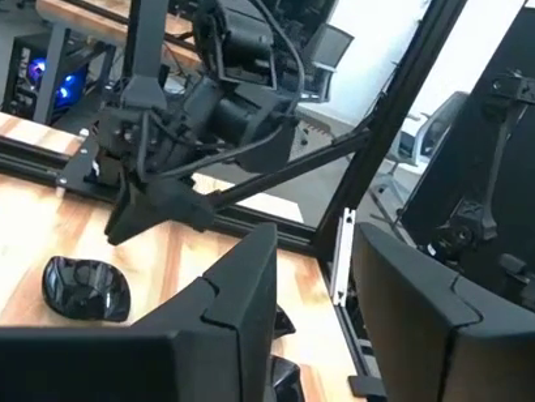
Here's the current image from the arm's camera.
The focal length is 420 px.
What planar move lines the claw up with the plate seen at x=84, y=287, no forward motion?
Options: left: 211 mm / down: 204 mm | right: 211 mm / down: 204 mm | right: 211 mm / up: 204 mm | left: 211 mm / up: 204 mm
left: 211 mm / down: 204 mm

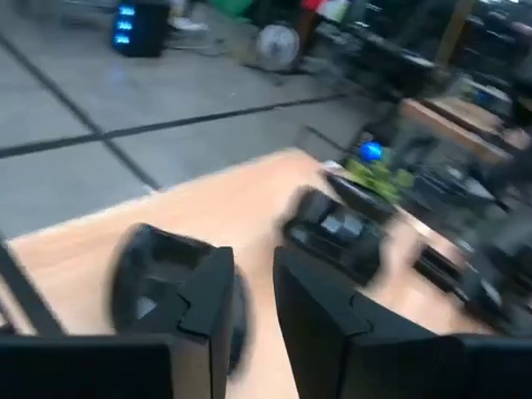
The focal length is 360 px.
What planar move lines the claw up with the round plate seen at x=147, y=266, no forward motion?
Options: right: 58 mm / down: 61 mm | left: 58 mm / down: 61 mm | left: 58 mm / up: 61 mm | right: 58 mm / up: 61 mm
left: 58 mm / down: 61 mm

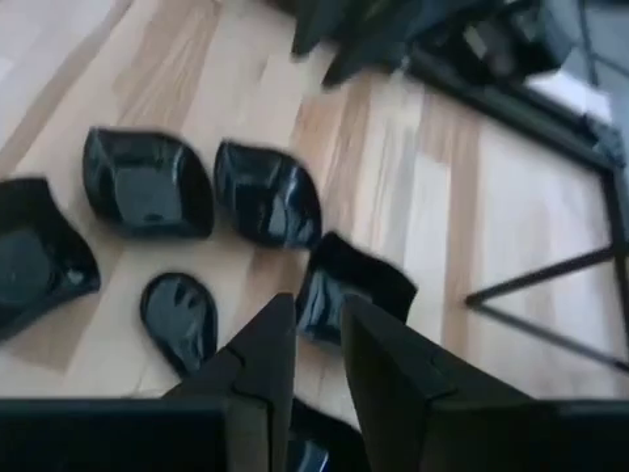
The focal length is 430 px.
What planar move lines the claw up with the teardrop plate seen at x=180, y=319, no forward motion?
Options: left: 75 mm / down: 94 mm | right: 75 mm / down: 94 mm | left: 75 mm / up: 94 mm | right: 75 mm / up: 94 mm
left: 75 mm / down: 94 mm

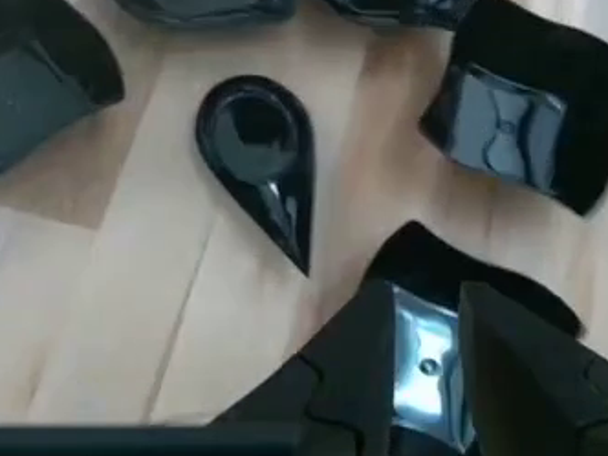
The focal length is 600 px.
What planar move lines the claw up with the dark square plate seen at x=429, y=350, no forward motion?
Options: right: 14 mm / up: 92 mm | right: 14 mm / down: 92 mm
right: 14 mm / down: 92 mm

